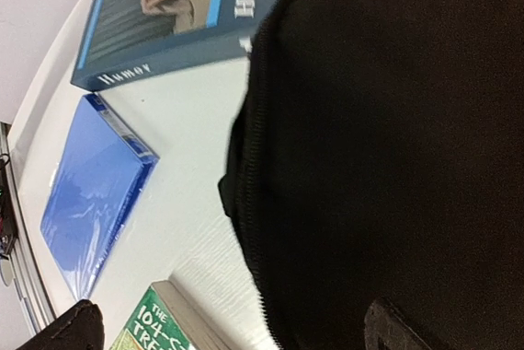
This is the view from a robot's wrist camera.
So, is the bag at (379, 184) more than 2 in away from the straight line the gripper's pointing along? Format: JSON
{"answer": true}

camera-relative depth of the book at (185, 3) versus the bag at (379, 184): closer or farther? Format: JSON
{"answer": "farther"}

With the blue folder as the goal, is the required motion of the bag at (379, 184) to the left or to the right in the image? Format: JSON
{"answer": "left"}

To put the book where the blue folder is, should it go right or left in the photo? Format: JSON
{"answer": "left"}

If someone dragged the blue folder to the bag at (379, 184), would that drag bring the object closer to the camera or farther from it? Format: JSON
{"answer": "closer"}

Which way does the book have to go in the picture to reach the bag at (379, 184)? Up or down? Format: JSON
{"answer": "down"}

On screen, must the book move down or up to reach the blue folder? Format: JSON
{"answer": "down"}

